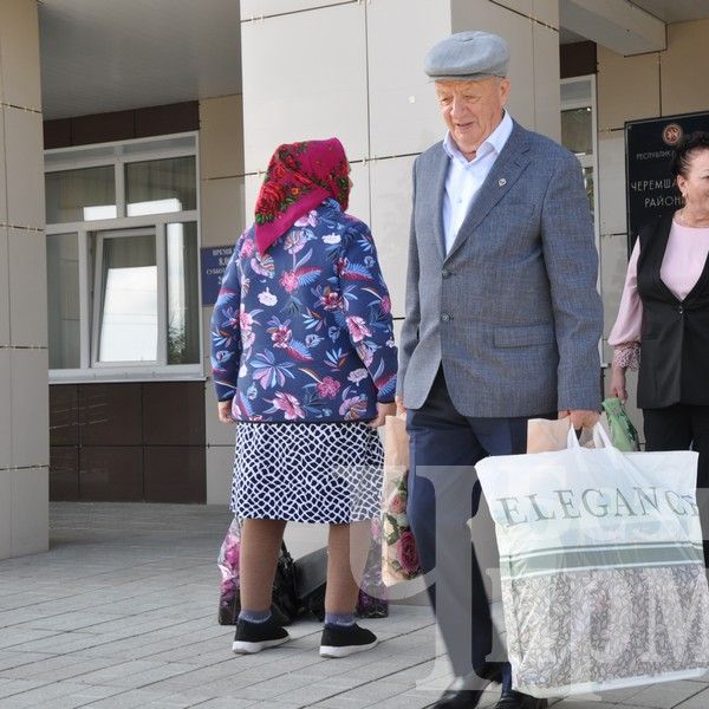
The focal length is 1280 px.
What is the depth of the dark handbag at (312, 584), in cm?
513.7
